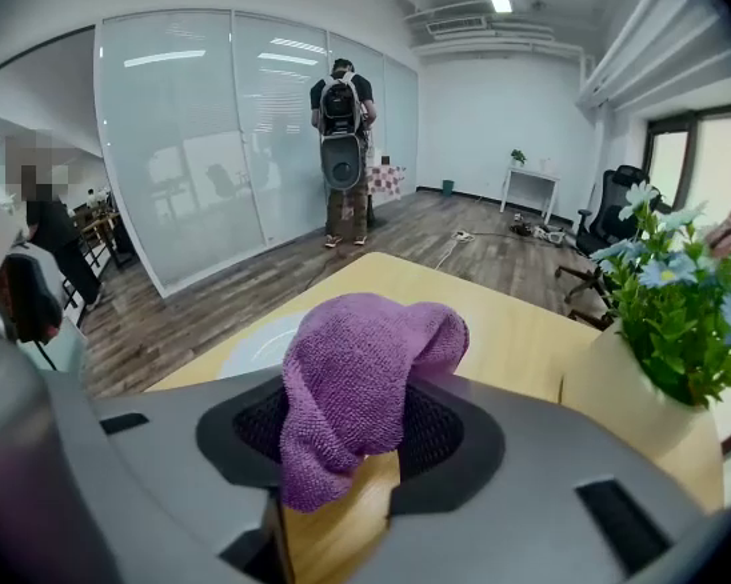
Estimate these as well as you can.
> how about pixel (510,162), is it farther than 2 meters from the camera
Yes.
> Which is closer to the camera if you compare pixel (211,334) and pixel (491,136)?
pixel (211,334)
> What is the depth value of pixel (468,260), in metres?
1.71
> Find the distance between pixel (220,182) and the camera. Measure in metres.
1.34
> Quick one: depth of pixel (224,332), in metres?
1.11
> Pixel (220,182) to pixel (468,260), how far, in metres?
2.32
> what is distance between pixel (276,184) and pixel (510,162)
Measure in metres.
3.73
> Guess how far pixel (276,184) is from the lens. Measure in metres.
1.75
